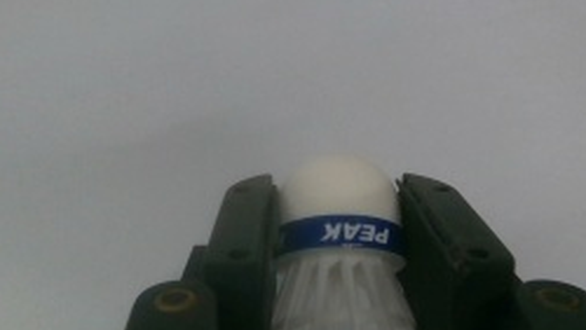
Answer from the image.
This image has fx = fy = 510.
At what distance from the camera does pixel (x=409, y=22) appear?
It's roughly 16.8 cm from the lens.
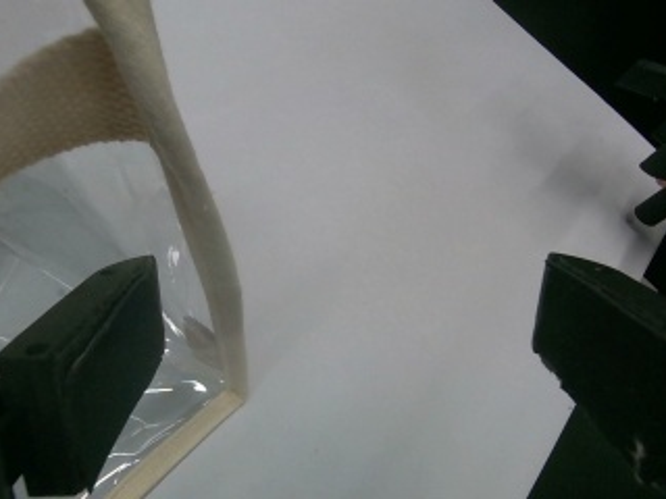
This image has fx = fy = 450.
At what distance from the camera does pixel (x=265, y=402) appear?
It's roughly 22.1 cm from the lens.
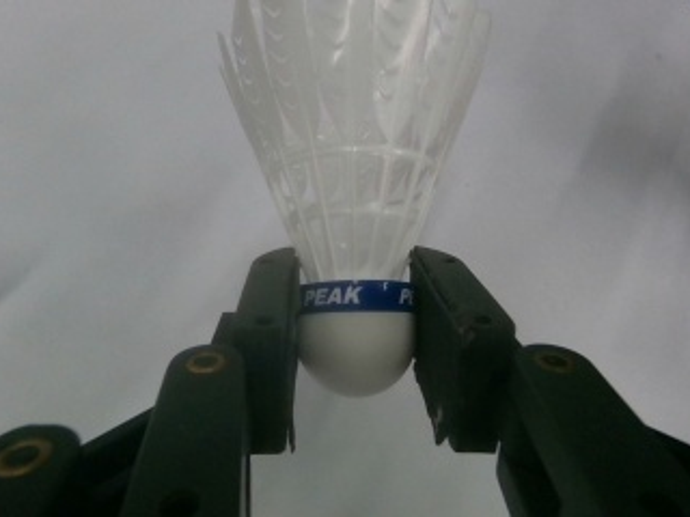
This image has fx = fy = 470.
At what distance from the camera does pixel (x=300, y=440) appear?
It's roughly 16.6 cm from the lens.
